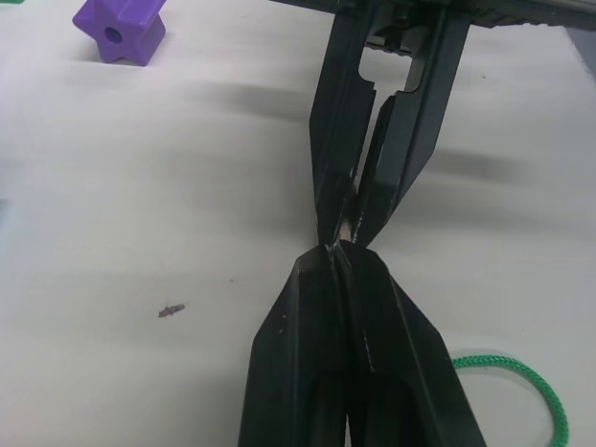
Distance of point (393, 184) from the lens, in mm? Return JSON. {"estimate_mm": 105}
Need depth of point (378, 48) from the camera. (in mm) Return JSON. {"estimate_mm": 123}
What distance is point (539, 406) from the camera at, in mm? Return JSON. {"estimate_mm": 106}
Between point (268, 336) and point (469, 348), which is nearer the lens? Return JSON. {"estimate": "point (268, 336)"}
Quick one: point (401, 120) or point (269, 335), which is farther out from the camera? Return JSON. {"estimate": "point (401, 120)"}
Please estimate how far point (378, 48) lies from point (469, 348). (in mm) Return JSON. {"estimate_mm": 99}
